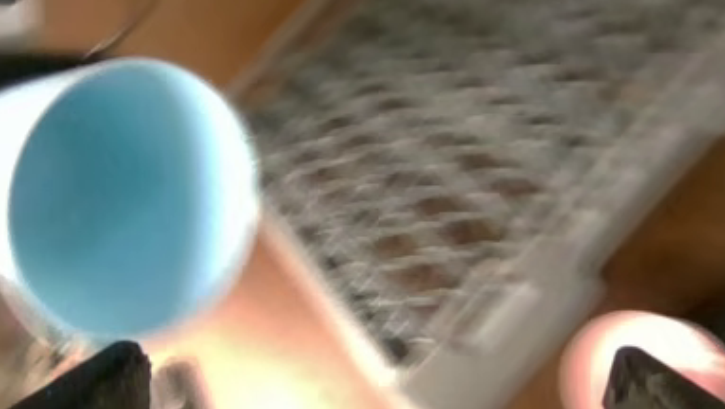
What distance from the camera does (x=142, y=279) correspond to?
0.176m

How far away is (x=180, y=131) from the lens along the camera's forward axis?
0.576 feet

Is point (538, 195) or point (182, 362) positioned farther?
point (182, 362)

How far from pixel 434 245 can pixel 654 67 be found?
243 millimetres

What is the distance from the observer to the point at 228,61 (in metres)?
0.928

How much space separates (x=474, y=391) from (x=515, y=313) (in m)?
0.064

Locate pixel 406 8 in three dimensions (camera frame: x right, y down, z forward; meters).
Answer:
(0.055, -0.248, 0.758)

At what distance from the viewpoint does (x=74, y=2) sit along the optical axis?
0.789m

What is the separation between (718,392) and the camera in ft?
1.057

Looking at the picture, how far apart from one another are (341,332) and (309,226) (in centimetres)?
13.0

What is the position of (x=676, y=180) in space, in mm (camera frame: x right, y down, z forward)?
(241, -18, 466)

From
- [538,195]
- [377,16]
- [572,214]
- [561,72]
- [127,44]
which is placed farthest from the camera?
[127,44]

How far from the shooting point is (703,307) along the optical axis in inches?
16.57

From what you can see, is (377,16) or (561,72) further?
(377,16)

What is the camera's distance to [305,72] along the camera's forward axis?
2.671ft

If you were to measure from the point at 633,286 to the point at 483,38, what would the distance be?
313 millimetres

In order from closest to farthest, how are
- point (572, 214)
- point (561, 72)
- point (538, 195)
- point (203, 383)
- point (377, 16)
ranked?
point (572, 214)
point (538, 195)
point (561, 72)
point (203, 383)
point (377, 16)

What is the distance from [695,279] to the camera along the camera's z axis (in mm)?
433

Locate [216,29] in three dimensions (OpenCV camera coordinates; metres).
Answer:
(-0.215, -0.259, 0.892)

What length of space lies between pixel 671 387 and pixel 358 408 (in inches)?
19.57

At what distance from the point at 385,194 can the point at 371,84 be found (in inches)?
6.56

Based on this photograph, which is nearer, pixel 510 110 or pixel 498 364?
pixel 498 364

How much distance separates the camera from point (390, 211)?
613mm
